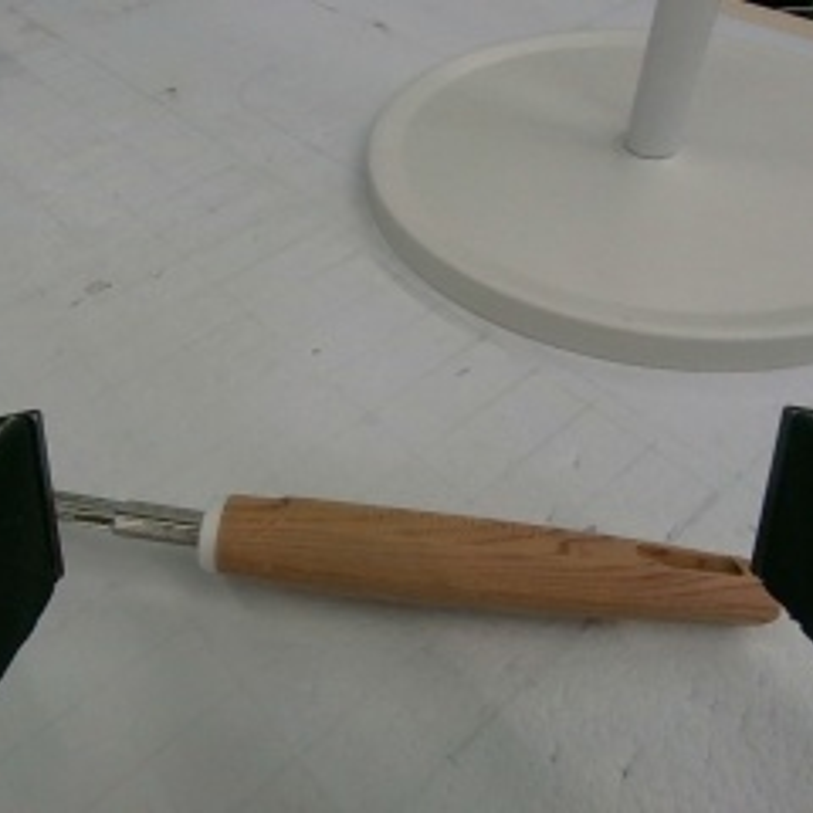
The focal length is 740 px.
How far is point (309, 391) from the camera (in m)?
0.21
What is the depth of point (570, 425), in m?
0.20
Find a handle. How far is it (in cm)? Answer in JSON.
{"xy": [489, 564], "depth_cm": 15.1}
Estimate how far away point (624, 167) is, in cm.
26.1
